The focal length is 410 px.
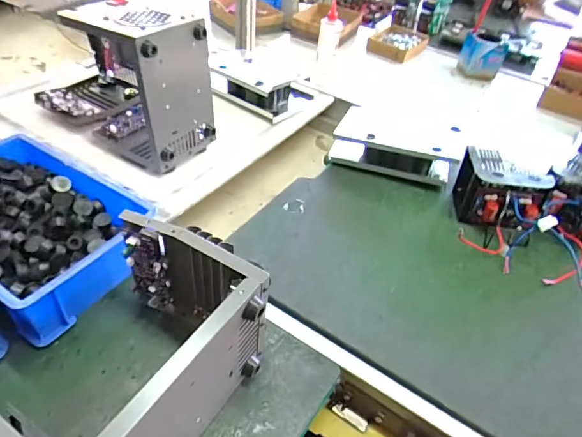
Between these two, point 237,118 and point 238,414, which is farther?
point 237,118

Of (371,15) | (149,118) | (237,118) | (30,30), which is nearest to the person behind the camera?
(149,118)

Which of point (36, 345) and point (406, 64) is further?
point (406, 64)

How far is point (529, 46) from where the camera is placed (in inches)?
51.49

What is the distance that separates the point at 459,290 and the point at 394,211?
0.570 ft

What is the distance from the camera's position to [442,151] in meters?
0.723

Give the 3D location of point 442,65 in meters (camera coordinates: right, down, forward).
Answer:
(0.455, -0.459, 1.240)

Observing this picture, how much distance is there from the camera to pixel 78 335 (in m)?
0.498

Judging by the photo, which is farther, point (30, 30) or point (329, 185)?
point (30, 30)

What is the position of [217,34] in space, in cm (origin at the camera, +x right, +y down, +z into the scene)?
(-22.7, -57.0, 128.3)

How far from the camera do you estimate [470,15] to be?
1641 mm

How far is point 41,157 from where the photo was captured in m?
0.629

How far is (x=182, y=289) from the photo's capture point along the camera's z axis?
561mm

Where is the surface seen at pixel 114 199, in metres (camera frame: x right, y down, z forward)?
(-0.247, -0.026, 0.578)

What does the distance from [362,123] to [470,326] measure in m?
0.436

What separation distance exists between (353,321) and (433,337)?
0.108 meters

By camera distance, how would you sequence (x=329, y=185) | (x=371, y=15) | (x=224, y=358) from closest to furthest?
(x=224, y=358) < (x=329, y=185) < (x=371, y=15)

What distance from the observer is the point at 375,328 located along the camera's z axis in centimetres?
53.9

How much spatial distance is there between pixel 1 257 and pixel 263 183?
1.655ft

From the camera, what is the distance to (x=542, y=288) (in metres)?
0.623

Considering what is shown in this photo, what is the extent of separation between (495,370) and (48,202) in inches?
24.96

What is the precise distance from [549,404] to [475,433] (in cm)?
10.2

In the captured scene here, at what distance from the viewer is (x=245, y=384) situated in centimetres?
47.2
